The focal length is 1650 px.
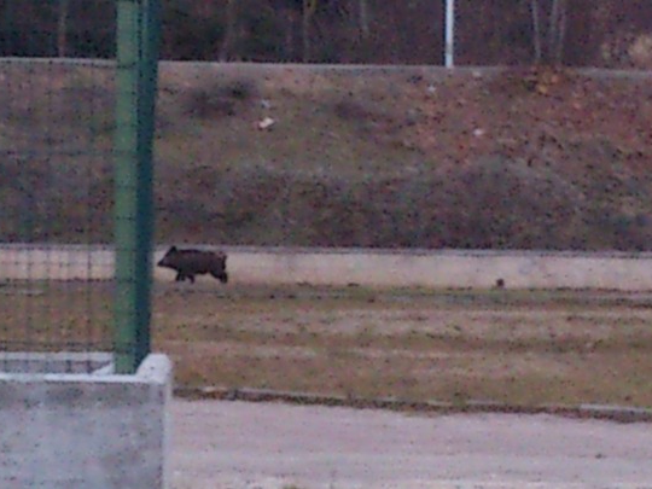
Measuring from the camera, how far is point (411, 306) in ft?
89.1

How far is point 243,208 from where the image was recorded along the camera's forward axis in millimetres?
35253

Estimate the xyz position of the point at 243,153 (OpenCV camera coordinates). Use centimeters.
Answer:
(-184, -201, 3663)

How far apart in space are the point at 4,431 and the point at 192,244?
86.2 feet

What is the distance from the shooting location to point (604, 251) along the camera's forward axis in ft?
111

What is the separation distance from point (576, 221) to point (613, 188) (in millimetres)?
1751

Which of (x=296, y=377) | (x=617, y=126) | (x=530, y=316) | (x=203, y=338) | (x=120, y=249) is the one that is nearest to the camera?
(x=120, y=249)

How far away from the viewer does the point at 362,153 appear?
121ft

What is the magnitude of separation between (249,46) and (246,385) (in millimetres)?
26537

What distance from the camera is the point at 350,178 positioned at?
3609 cm

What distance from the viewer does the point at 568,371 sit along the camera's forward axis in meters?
17.7

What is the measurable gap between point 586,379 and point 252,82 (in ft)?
74.7

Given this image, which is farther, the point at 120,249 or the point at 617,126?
the point at 617,126

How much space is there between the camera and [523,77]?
131 ft

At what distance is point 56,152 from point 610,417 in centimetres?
648

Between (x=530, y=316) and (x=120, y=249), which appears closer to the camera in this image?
(x=120, y=249)

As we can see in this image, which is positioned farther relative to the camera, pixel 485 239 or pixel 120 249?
pixel 485 239

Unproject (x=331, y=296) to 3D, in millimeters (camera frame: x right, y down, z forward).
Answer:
(96, 918, 29141)

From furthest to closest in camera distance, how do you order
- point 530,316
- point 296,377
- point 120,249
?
point 530,316, point 296,377, point 120,249

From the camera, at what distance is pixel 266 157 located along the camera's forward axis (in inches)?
1432

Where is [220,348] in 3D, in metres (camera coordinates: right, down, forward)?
(-1.25, 1.22, 19.44)

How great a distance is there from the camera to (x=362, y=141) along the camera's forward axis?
122 feet

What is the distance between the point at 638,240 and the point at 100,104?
26236mm
